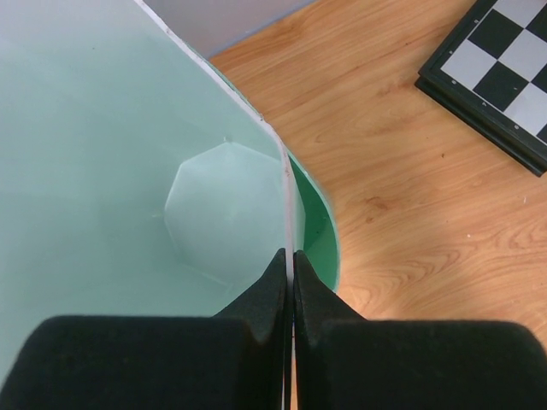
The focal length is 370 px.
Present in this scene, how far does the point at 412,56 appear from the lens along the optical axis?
38.9 cm

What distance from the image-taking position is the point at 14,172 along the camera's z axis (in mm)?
200

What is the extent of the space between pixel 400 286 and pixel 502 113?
19.8 cm

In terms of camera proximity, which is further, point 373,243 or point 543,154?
point 373,243

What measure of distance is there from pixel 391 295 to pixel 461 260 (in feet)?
0.264

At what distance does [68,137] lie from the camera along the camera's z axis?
0.212 metres

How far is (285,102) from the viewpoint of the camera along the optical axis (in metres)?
0.427

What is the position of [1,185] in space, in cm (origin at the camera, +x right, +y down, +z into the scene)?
(-14.2, -1.0, 19.7)

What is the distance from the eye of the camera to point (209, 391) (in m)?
0.031

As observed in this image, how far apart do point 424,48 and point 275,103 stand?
6.76 inches

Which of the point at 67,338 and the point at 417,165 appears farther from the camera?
the point at 417,165

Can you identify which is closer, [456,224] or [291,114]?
[456,224]

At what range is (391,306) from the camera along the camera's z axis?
0.391m

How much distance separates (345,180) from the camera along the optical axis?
40.7 centimetres

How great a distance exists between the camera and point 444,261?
377 millimetres

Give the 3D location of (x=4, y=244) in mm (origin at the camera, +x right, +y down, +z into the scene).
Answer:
(-144, 21, 203)

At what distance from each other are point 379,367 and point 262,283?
0.074 meters

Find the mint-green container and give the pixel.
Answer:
(93, 170)
